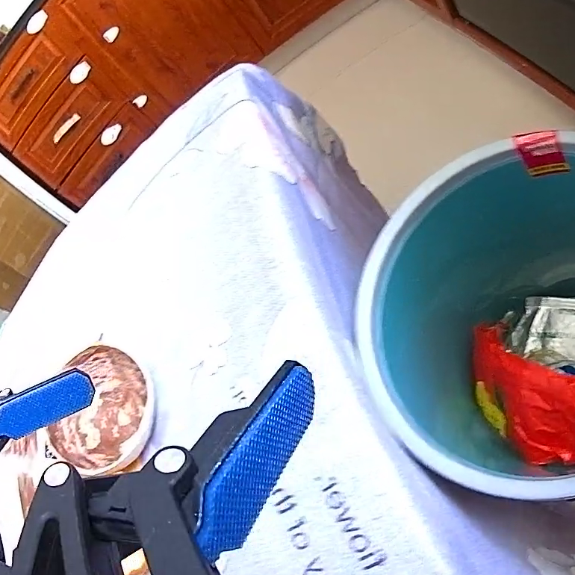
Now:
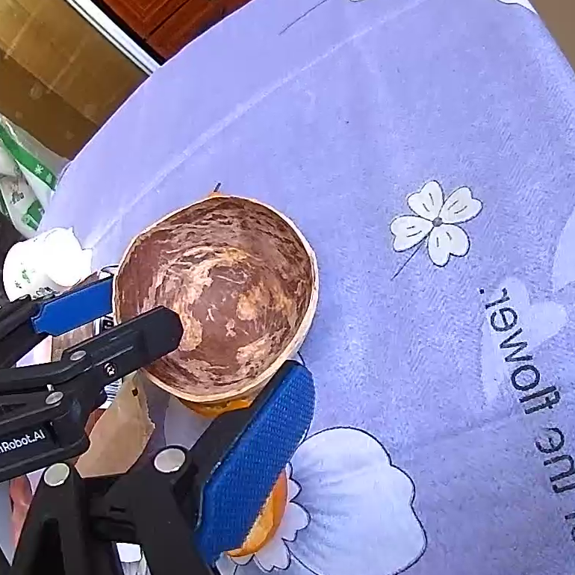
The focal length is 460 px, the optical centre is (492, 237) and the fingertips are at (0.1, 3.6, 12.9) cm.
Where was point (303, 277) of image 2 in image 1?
[147, 395]
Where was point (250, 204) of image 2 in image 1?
[113, 349]
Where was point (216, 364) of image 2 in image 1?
[108, 455]
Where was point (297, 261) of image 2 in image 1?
[144, 383]
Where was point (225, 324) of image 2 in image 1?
[112, 429]
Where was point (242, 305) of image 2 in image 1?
[121, 415]
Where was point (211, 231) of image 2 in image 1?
[95, 369]
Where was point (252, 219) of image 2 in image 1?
[117, 358]
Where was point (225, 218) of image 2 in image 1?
[101, 359]
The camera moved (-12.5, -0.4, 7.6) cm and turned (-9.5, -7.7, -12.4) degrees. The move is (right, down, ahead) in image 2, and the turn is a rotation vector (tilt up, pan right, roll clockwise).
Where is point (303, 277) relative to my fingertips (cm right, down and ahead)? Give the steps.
In image 1: (147, 395)
Lens distortion: too large to triangulate
Depth by eye ≈ 19.6 cm
Right of the camera ≈ -8.6 cm
Down from the camera ≈ 1.8 cm
From the fingertips = (right, down, depth) − fingertips = (-8.6, 1.8, 19.6) − (0.1, 3.6, 12.9) = (-8.7, -1.8, 6.7) cm
Between the fingers? no
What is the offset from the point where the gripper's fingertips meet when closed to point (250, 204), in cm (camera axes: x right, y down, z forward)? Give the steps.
In image 1: (113, 349)
Lens distortion: too large to triangulate
Depth by eye ≈ 20.0 cm
Right of the camera ≈ -11.7 cm
Down from the camera ≈ -1.6 cm
From the fingertips = (right, down, depth) − fingertips = (-11.7, -1.6, 20.0) − (0.1, 3.6, 12.9) = (-11.8, -5.2, 7.1) cm
Between the fingers? no
